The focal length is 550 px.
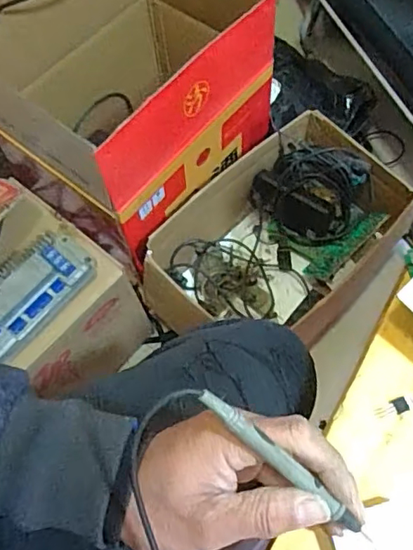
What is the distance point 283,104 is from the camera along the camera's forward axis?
1126 millimetres

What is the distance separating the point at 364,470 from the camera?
0.370 metres

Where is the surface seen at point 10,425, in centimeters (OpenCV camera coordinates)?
(-11.2, 8.5, 33.2)

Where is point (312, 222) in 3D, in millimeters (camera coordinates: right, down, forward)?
(188, -97, 942)

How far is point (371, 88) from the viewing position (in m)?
1.026

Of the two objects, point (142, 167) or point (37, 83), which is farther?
point (37, 83)

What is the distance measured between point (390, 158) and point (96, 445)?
948mm

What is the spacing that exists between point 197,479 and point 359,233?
688mm

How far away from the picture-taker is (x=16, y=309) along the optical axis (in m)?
0.668

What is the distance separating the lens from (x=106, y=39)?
0.970m

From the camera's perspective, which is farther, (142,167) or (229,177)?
(229,177)

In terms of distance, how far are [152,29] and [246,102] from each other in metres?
0.243

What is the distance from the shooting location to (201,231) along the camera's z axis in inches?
36.41

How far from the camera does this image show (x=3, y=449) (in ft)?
1.058

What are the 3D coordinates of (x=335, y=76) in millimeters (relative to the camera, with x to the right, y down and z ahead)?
(272, -419, 1092)

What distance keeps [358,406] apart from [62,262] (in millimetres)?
428

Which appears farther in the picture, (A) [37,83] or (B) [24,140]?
(A) [37,83]

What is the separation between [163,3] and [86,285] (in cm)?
53.8

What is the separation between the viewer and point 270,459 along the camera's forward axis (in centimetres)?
29.7

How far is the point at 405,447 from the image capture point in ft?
1.218

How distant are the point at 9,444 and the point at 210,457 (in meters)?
0.115
